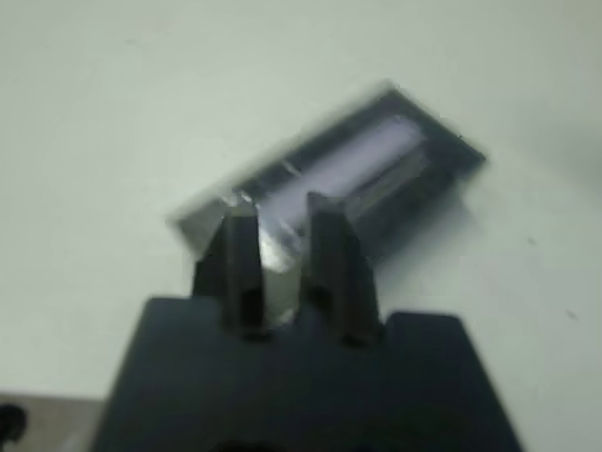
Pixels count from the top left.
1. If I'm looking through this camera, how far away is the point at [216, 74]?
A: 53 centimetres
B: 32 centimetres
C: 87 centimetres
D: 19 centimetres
D
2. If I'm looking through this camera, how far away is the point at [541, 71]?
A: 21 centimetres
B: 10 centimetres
A
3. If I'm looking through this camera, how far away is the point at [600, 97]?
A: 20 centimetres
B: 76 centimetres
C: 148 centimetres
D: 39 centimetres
A
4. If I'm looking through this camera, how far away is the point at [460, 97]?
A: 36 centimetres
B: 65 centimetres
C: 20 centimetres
C
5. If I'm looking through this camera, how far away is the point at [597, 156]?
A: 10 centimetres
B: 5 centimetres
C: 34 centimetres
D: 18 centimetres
D
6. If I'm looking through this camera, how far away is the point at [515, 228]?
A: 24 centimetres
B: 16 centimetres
B
